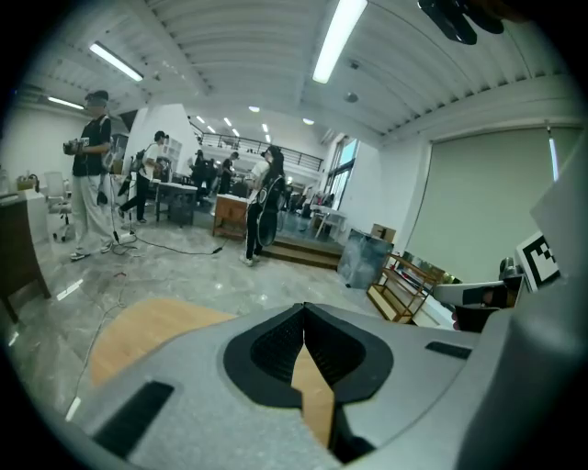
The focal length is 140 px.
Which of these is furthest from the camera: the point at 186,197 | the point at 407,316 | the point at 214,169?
the point at 214,169

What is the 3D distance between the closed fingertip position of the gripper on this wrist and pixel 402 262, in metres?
1.796

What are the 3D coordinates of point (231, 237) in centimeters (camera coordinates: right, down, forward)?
(-127.5, 3.9, 246.3)

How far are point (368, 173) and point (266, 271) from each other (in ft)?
9.553

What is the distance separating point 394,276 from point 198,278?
7.193 ft

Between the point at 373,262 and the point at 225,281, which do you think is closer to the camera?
the point at 225,281

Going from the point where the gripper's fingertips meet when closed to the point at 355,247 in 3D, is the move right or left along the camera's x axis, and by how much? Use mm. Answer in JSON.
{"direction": "right", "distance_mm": 803}

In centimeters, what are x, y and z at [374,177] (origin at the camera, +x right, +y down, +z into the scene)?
(157.2, -120.8, 259.1)

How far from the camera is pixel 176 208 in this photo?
2293 millimetres

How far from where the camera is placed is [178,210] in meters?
2.308

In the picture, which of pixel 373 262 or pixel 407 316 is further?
pixel 373 262

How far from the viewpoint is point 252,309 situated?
107.8cm

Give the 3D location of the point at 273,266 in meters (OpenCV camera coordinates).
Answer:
(-0.359, 0.441, 1.904)

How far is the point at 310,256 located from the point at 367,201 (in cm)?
168.6

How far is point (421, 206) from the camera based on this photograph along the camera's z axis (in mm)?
1653

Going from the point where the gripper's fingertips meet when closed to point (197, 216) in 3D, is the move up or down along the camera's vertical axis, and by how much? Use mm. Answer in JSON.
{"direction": "up", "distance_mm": 443}

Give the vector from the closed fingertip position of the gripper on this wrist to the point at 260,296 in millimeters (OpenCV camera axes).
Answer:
(-387, 545, 1170)

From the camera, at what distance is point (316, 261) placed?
2290mm

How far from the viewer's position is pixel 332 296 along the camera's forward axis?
5.140 feet

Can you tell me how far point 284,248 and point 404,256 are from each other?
199.0 cm

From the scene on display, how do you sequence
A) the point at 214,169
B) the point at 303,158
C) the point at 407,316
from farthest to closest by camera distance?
the point at 303,158 > the point at 214,169 > the point at 407,316

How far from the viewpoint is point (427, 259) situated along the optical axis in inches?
56.42

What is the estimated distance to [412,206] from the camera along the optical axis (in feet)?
5.449

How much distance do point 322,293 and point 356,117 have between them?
3.053m

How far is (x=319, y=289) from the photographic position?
5.431 feet

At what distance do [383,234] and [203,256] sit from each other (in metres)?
2.602

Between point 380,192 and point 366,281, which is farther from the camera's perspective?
point 380,192
